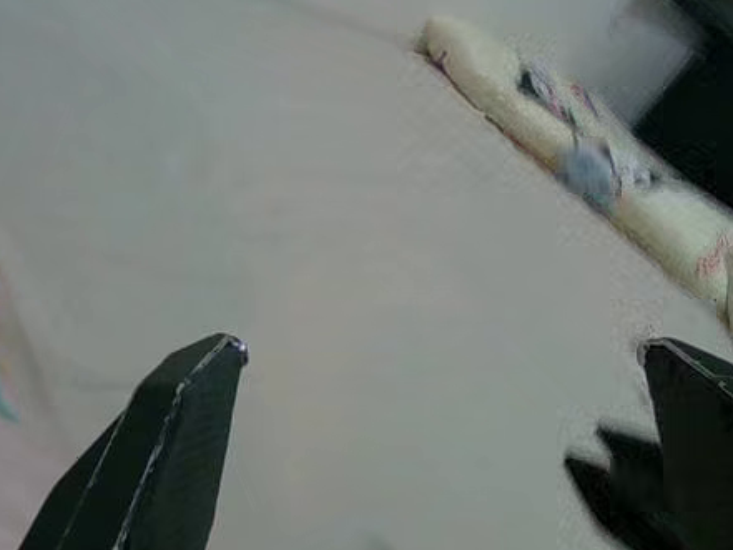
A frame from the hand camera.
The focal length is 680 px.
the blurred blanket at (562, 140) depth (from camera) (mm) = 1116
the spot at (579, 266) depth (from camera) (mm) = 899
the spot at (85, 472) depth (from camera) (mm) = 76
